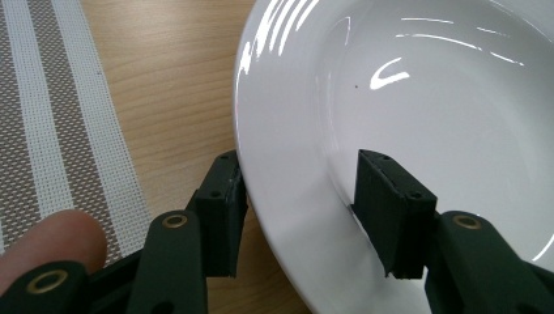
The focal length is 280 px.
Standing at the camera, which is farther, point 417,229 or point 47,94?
point 47,94

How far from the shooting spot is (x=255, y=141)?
0.091 metres

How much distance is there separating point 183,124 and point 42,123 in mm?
62

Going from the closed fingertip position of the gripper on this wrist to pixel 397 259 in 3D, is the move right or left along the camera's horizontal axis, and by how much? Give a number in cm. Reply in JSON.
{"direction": "right", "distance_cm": 2.0}

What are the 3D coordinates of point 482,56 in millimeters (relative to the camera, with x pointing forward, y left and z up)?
(168, -123, 60)

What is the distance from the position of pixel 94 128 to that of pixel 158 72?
4.9 cm

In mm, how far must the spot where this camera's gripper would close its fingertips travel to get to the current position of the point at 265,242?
40

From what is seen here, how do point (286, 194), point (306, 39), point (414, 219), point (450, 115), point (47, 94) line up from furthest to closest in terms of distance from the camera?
point (450, 115) > point (47, 94) > point (306, 39) > point (286, 194) > point (414, 219)

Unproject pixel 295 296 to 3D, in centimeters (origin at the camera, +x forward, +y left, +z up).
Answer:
(12.4, -0.8, -6.1)

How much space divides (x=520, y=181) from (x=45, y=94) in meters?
0.256

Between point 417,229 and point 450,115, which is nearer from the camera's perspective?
point 417,229

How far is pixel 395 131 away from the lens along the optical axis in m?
0.149

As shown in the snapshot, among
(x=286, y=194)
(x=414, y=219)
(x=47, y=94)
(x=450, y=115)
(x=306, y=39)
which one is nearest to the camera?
(x=414, y=219)

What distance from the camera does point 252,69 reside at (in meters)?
0.100

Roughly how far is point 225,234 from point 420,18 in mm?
163

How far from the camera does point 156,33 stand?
7.05 inches

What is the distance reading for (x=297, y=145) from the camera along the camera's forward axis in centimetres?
9.5

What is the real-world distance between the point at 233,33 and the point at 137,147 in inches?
4.39

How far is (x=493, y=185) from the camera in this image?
0.522ft

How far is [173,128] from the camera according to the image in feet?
0.485

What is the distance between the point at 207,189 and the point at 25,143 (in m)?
0.104

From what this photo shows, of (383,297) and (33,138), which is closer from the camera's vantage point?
(383,297)

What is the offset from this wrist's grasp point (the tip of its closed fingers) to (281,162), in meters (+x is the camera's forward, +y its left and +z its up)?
(-0.022, 0.008, 0.006)

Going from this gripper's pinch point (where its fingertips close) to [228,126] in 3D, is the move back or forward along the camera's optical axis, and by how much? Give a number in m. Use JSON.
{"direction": "forward", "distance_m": 0.046}

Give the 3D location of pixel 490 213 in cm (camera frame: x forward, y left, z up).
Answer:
(14.9, -11.3, -3.0)

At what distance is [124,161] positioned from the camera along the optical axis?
5.16 inches

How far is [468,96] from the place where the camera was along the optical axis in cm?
16.6
